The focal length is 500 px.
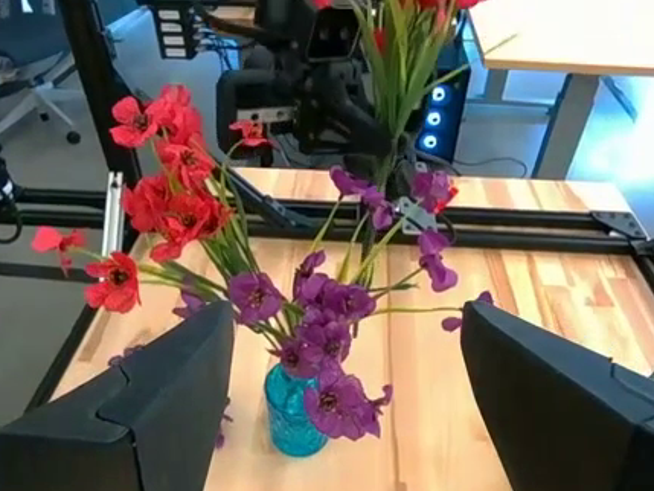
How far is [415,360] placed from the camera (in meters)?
0.579

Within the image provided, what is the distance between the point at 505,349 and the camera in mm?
88

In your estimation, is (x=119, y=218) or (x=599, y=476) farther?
(x=119, y=218)

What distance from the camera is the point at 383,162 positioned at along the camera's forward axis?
334mm

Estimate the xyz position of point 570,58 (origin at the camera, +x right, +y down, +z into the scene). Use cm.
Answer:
(62.3, -47.7, 126.4)

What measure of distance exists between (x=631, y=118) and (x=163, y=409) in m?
3.378

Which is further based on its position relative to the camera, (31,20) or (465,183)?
(31,20)

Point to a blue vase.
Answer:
(296, 407)

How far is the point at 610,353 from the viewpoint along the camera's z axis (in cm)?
58.5

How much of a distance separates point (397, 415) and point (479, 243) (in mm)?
301

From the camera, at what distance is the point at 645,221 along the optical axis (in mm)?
2143

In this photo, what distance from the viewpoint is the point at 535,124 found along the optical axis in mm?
2683

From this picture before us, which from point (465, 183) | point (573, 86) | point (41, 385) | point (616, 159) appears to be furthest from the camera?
point (616, 159)

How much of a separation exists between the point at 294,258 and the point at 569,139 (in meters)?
1.366

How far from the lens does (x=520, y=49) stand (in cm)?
132.3

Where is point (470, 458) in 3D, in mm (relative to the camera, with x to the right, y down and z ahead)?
(142, 210, 492)

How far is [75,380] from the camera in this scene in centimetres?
55.2

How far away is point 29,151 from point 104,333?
7.685ft
